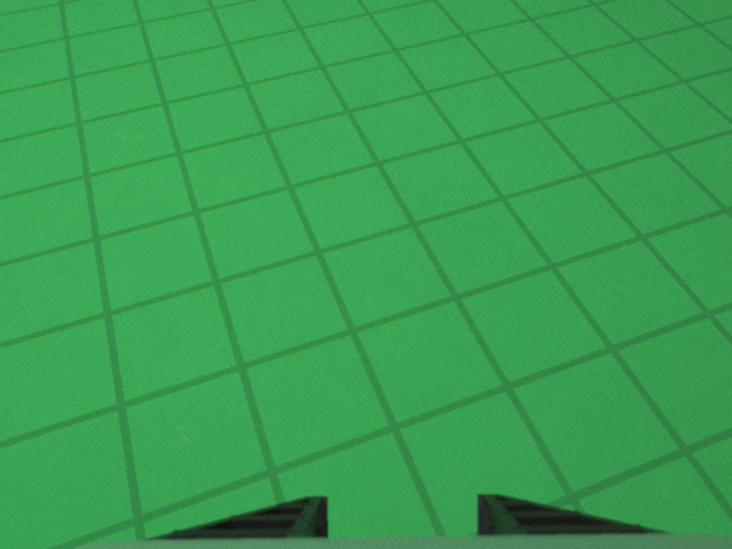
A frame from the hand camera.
I'd like the distance from the camera to the spot at pixel (466,21). 429mm
Work out how far the spot at pixel (239,410) is from the camera's viewpoint. 256mm
depth from camera for the spot at pixel (686,144) 345mm
When you look at this picture and think about how far things are from the camera, which would you say is nearer, the spot at pixel (630,301) or the spot at pixel (652,439)? The spot at pixel (652,439)
What depth would a depth sensor at the camera report for the spot at pixel (453,42)? 413mm
Is the camera more than 100mm away from the spot at pixel (627,399)? Yep
Measure how far the spot at pixel (453,42) and the spot at pixel (630,301) are from each other. 211mm
